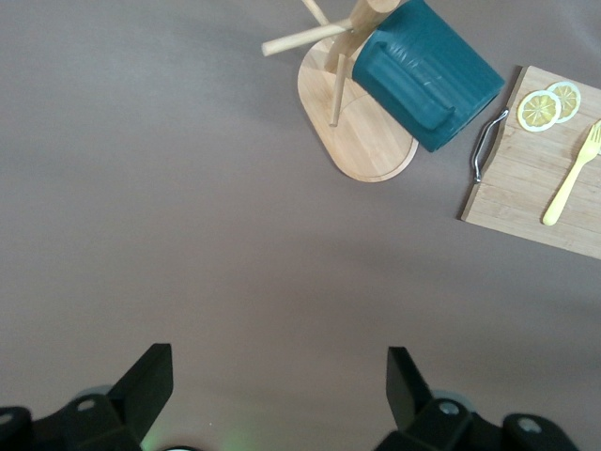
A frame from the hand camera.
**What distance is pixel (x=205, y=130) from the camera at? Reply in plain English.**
Maybe 53.1cm.

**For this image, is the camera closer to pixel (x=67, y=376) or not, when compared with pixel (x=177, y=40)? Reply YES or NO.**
NO.

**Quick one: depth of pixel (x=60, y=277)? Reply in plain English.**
Roughly 58.2cm.

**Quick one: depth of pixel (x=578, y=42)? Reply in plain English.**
It's 52.3cm away.

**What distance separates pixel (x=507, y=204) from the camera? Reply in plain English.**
57.1cm.

